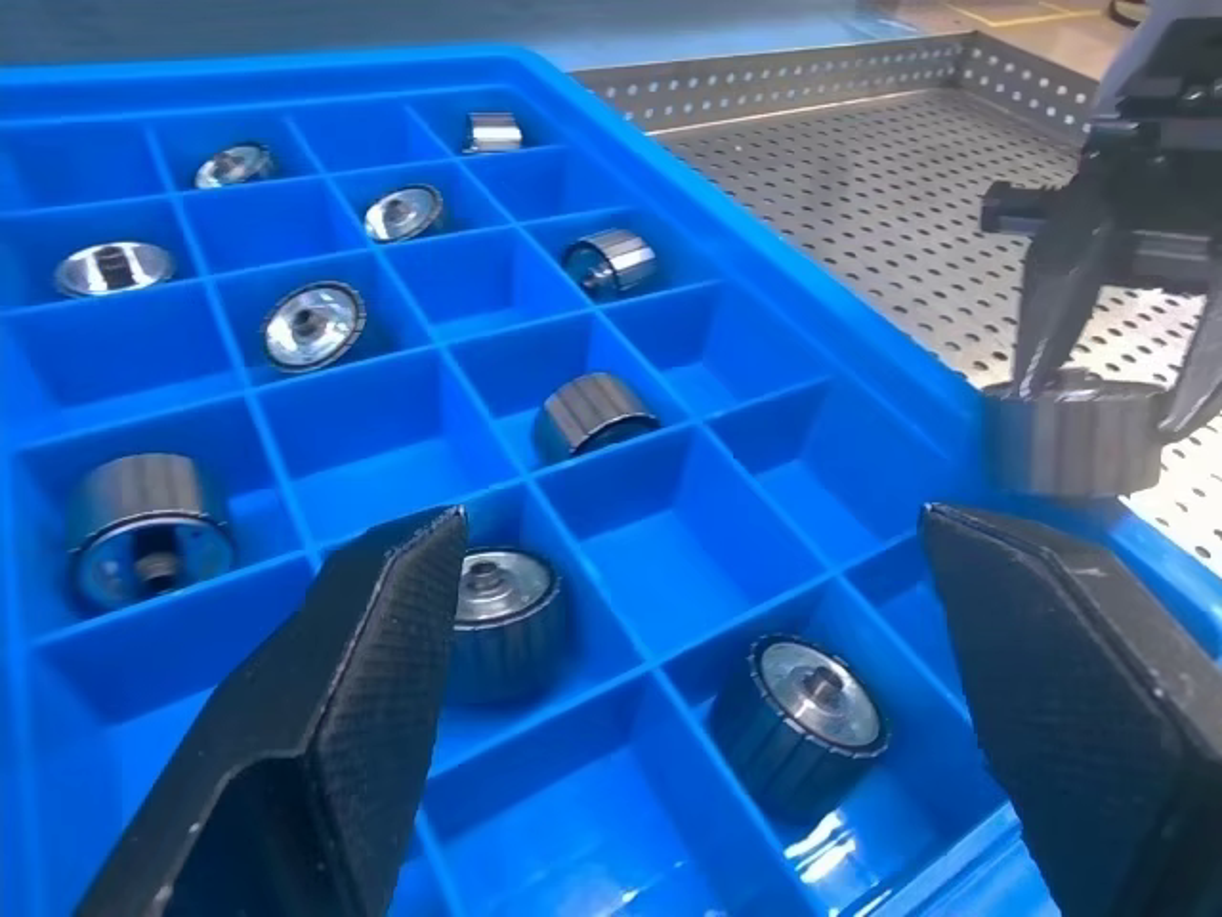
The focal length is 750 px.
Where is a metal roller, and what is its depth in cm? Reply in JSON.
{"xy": [799, 730], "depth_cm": 16.2}
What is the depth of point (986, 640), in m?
0.085
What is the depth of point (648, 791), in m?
0.176
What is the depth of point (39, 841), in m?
0.115
